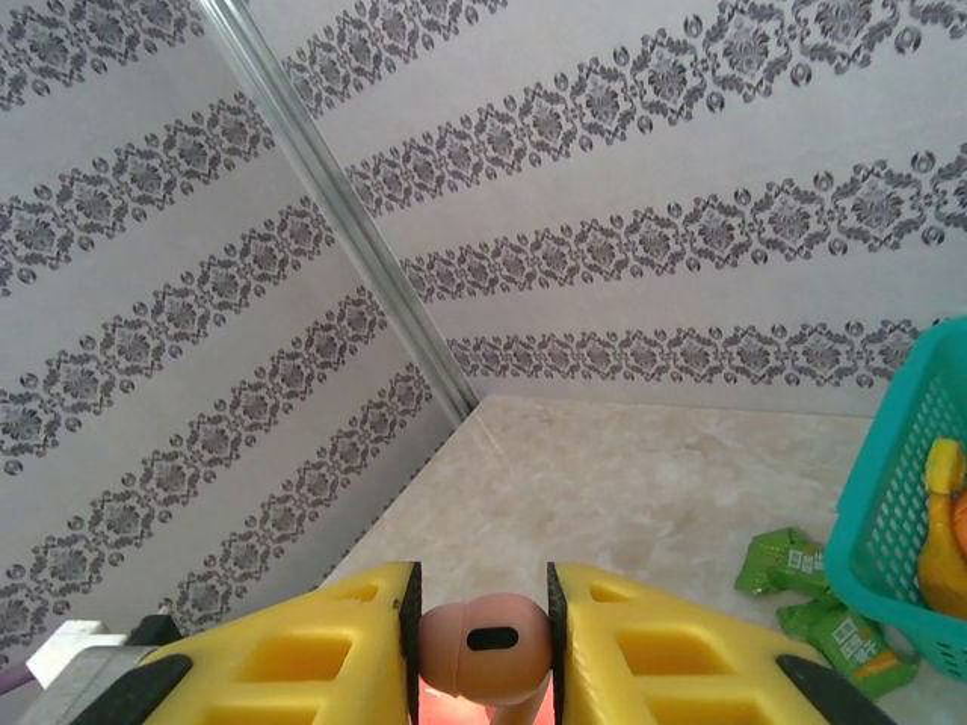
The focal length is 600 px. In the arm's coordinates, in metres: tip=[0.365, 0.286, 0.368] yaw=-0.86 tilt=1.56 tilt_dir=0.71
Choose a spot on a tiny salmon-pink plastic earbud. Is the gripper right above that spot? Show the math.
Tiny salmon-pink plastic earbud: at (481, 642)
Where the gripper would land: (487, 593)
Offset right in the picture: about 0.000 m
Offset up in the picture: about -0.011 m
Picture right, in the arm's axes = (cos(yaw), sin(yaw)) = (cos(-0.86), sin(-0.86)) = (0.652, -0.758)
Picture up, in the arm's axes = (-sin(yaw), cos(yaw)) = (0.758, 0.652)
Move = offset right * picture right + offset up * picture up = 0.000 * (0.652, -0.758) + (-0.011) * (0.758, 0.652) = (-0.008, -0.007) m
Goal = tip + move = (0.365, 0.286) + (-0.008, -0.007) = (0.357, 0.279) m
Length of the move = sqrt((-0.008)^2 + (-0.007)^2) = 0.011 m
Lined up (within 0.02 m)? 0.011 < 0.02, so yes
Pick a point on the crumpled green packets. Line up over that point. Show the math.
Crumpled green packets: at (786, 561)
Where the gripper would land: (487, 593)
Offset right in the picture: about 0.091 m
Offset up in the picture: about 0.261 m
Picture right, in the arm's axes = (cos(yaw), sin(yaw)) = (cos(-0.86), sin(-0.86)) = (0.652, -0.758)
Picture up, in the arm's axes = (-sin(yaw), cos(yaw)) = (0.758, 0.652)
Move = offset right * picture right + offset up * picture up = 0.091 * (0.652, -0.758) + 0.261 * (0.758, 0.652) = (0.257, 0.101) m
Goal = tip + move = (0.365, 0.286) + (0.257, 0.101) = (0.622, 0.387) m
Length of the move = sqrt(0.257^2 + 0.101^2) = 0.276 m
Lined up already (within 0.02 m)? 0.276 >= 0.02, so no
